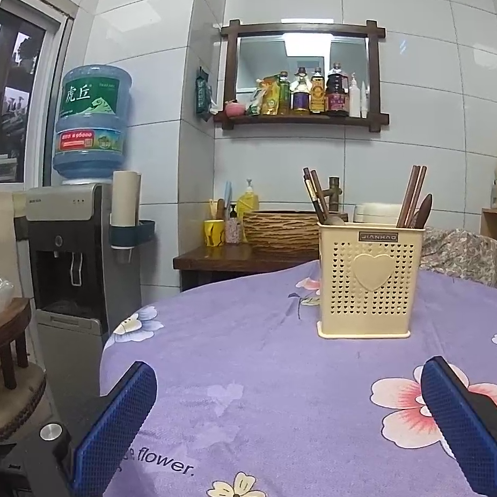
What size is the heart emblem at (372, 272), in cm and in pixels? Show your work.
Actual span: about 5.3 cm
Opposite edges: (353, 272), (392, 272)
Apparent span = 392 - 353 = 39 px
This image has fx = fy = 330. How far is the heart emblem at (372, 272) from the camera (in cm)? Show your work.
Distance from the camera = focal length * actual span / apparent span = 330 * 5.3 / 39 = 44.8 cm
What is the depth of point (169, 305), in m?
0.535
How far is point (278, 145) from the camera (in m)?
1.402
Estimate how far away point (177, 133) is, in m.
1.030
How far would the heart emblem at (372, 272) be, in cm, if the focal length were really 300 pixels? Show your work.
Distance from the camera = focal length * actual span / apparent span = 300 * 5.3 / 39 = 40.8 cm
